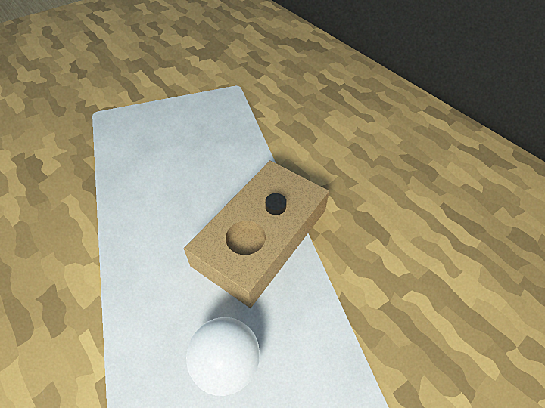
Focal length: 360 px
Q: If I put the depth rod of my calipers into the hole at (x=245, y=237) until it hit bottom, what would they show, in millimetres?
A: 14 mm.
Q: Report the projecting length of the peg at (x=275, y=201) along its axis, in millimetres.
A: 8 mm.
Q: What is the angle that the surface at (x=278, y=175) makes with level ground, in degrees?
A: 0°.
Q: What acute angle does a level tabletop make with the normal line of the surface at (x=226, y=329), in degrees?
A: 64°.
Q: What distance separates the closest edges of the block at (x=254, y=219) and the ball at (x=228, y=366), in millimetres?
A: 24 mm.
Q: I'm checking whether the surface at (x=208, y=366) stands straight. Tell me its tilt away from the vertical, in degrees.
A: 56°.
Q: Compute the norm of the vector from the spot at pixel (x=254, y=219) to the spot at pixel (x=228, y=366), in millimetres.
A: 140 mm.
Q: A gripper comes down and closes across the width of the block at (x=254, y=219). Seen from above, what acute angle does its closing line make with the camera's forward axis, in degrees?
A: 55°.
